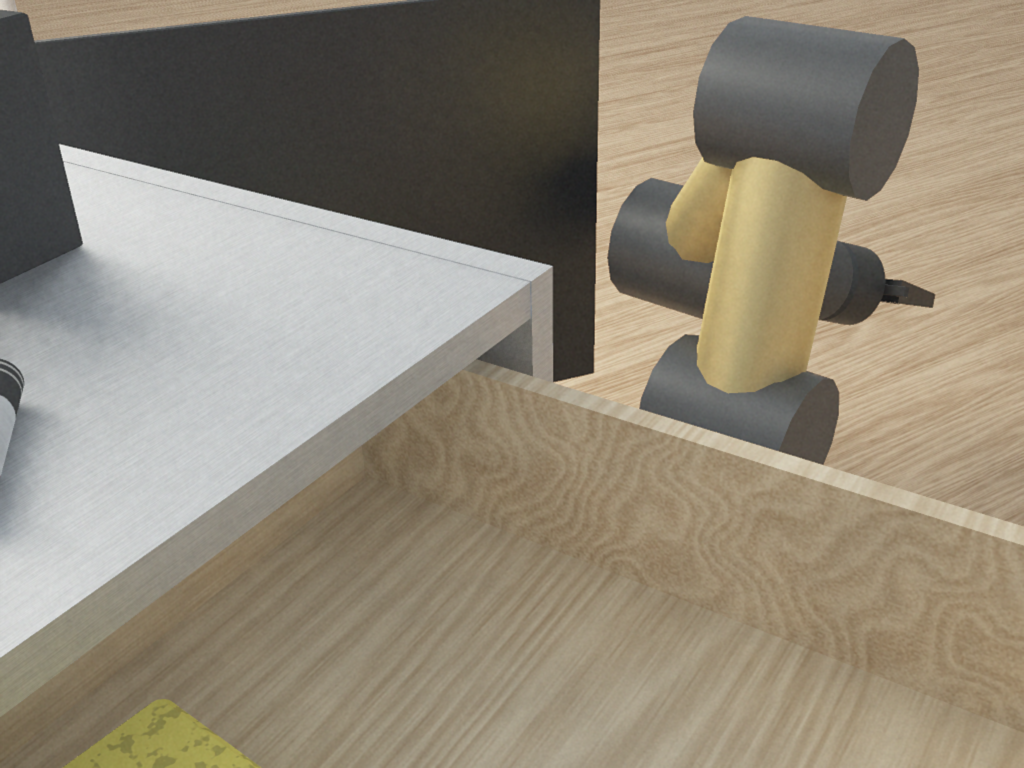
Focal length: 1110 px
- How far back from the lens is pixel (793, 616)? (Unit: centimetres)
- Roughly 33.3 cm.
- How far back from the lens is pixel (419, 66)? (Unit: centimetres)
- Roughly 85.4 cm.
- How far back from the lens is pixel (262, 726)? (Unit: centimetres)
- Roughly 31.4 cm.
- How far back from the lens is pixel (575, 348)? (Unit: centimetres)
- Roughly 103.8 cm.
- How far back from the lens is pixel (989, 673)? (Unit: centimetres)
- Roughly 30.3 cm.
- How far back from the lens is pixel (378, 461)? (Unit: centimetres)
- Roughly 40.9 cm.
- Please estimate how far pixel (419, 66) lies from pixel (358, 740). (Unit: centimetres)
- Roughly 64.5 cm.
